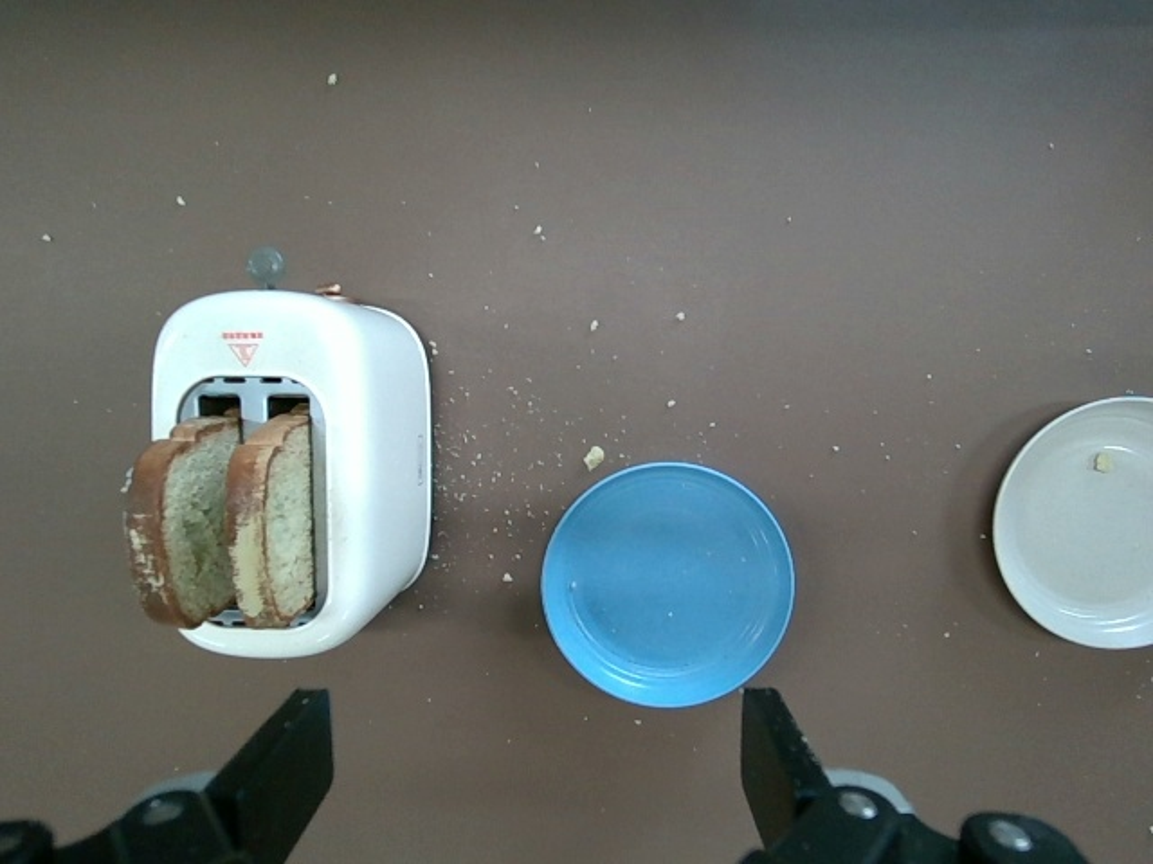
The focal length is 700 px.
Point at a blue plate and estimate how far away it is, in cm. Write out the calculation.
Position in the image: (667, 585)
Edge pixels: (543, 585), (793, 585)
Span in the image = 793 − 543 = 250 px
Actual span ≈ 19.6 cm
Distance from the camera = focal length × actual span / span in the image = 700 × 19.6 / 250 = 54.9 cm
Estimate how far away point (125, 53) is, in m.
0.540
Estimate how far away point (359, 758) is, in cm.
59.1
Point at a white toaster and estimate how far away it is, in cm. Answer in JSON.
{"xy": [258, 351], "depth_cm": 39.9}
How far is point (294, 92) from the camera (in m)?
0.540
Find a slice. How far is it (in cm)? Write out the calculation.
Position in the image: (173, 508)
Edge pixels: (176, 625), (183, 422)
Span in the image = √((183 − 176)² + (625 − 422)²) = 203 px
Actual span ≈ 10.5 cm
Distance from the camera = focal length × actual span / span in the image = 700 × 10.5 / 203 = 36.2 cm
